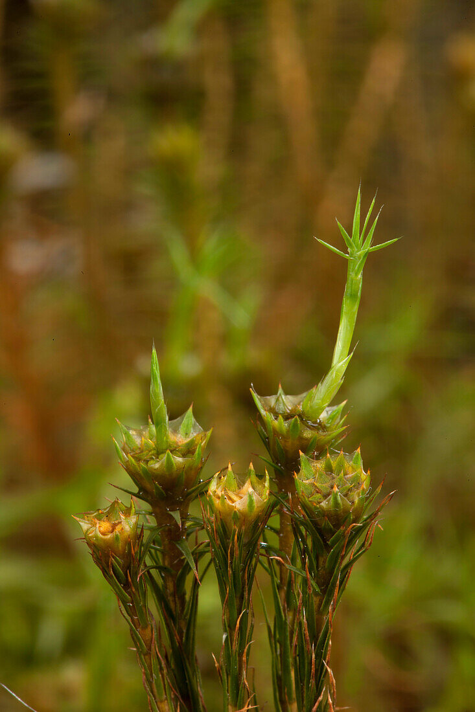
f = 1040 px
### Is the brown stem located at <172, 559> less than 12cm away from where the picture was taken?
yes

### Has the young moss sprout located at <164, 454> got more than 4cm of space between it and the camera?
yes

### Where along the depth axis is the pointed green leaf located at <158, 404>, counting from the camera? No need to be exact.
approximately 7cm

### Please estimate how far the brown stem located at <172, 559> lies from the pointed green leaf located at <158, 404>. No need to be exact.
approximately 1cm

### Estimate the distance between the camera and the spot at pixel <133, 437>. No need to be exact.
approximately 7cm

### The spot at pixel <140, 450> is how far from the camera? No need to be exact.
approximately 7cm

